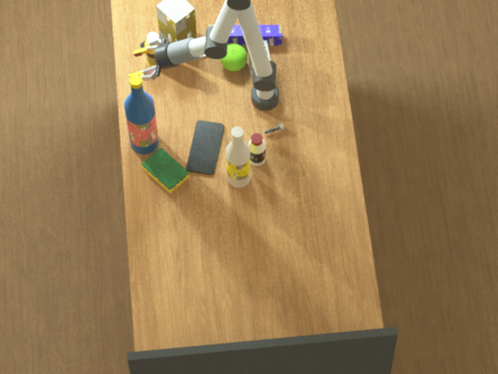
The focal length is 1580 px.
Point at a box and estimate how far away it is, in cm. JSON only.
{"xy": [176, 20], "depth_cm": 408.4}
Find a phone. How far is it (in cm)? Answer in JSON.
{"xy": [205, 147], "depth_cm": 409.5}
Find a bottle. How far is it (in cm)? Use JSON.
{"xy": [257, 149], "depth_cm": 400.8}
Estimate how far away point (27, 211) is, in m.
4.97
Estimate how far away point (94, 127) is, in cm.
511.3
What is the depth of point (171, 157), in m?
4.06
